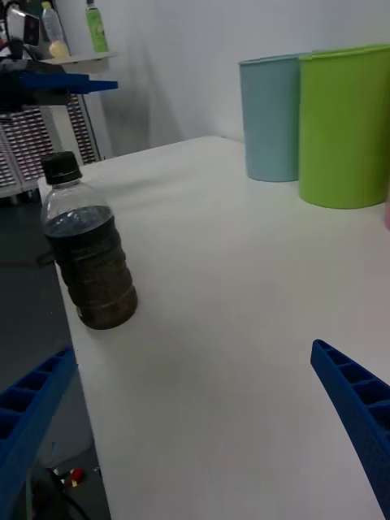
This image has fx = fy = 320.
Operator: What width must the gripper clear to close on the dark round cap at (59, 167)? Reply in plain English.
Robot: 1.1 inches or so.
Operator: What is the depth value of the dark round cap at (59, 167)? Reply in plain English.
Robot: Depth: 10.8 inches.
